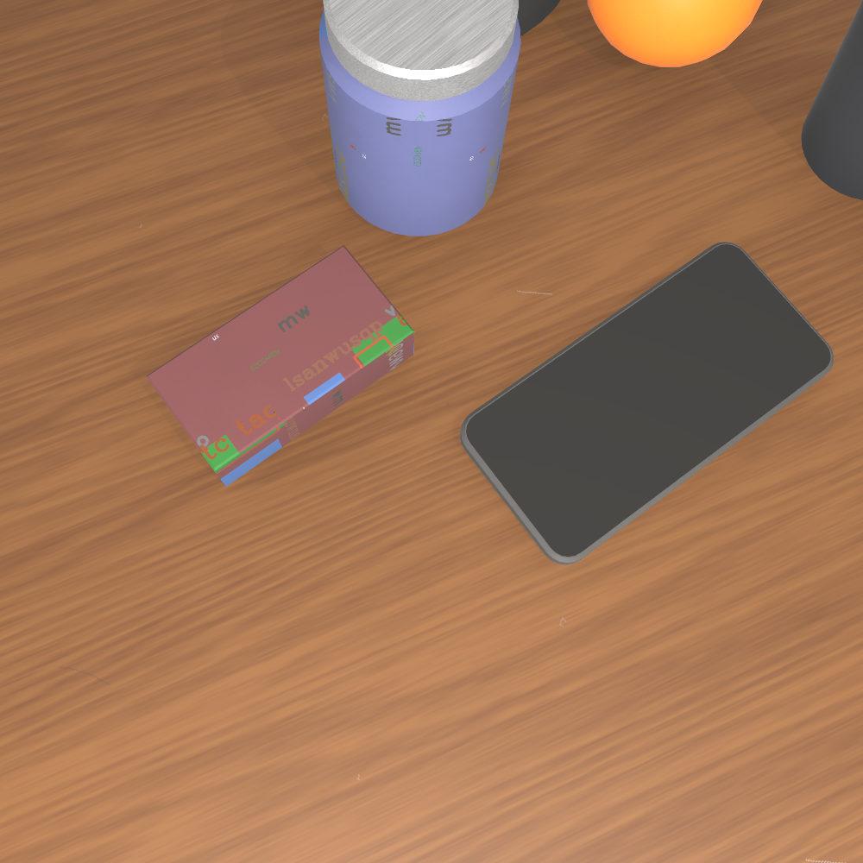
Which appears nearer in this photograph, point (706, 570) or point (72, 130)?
point (706, 570)

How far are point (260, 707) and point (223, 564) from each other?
0.180 feet

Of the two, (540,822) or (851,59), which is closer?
(540,822)

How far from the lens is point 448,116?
0.320 metres

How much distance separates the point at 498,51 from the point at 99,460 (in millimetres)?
213

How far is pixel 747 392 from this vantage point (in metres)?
0.378

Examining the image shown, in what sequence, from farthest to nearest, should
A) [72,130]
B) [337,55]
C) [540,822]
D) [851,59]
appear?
1. [72,130]
2. [851,59]
3. [540,822]
4. [337,55]

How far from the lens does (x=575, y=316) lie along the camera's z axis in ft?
1.295

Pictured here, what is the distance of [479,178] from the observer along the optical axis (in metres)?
0.371

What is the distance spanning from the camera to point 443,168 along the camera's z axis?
13.77 inches

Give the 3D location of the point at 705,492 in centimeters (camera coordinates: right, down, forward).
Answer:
(10.9, 2.4, 37.4)

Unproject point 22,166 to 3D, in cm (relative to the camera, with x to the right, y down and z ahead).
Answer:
(-17.7, -11.5, 40.7)

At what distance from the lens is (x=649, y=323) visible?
386mm

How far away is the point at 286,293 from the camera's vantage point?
366mm

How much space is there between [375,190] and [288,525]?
135 millimetres

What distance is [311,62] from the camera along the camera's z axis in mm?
427

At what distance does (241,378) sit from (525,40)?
213mm
